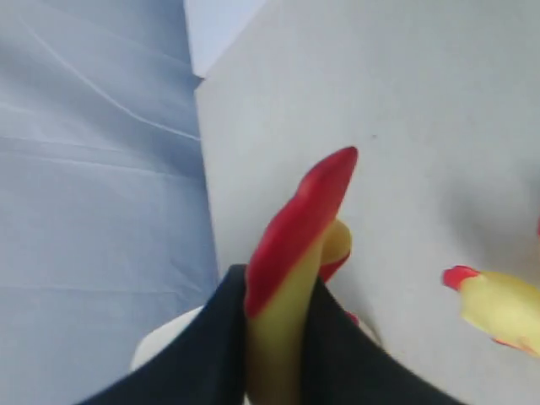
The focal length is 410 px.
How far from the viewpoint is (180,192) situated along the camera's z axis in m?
0.798

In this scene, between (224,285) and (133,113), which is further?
(133,113)

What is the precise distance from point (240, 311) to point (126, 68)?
0.848 metres

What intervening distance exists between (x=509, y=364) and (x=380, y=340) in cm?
11.3

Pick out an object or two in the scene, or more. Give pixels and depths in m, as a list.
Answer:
- small rubber chicken [297, 244]: 0.097 m

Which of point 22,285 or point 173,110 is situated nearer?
point 22,285

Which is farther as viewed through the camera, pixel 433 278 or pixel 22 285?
pixel 22 285

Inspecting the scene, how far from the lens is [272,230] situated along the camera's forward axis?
0.327 ft

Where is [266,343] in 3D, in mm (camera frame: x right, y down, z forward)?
(-1, 36, 93)

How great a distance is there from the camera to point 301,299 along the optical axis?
3.72 inches

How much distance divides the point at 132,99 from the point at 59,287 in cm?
39.1

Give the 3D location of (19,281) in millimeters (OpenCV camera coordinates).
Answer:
(-324, 128, 547)

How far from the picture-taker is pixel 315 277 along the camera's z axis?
10.3 cm

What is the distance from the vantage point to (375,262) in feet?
1.388

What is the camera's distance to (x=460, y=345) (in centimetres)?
34.5

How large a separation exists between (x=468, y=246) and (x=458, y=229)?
1.7 centimetres

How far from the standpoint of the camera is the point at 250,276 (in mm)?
98

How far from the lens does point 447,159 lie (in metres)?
0.387
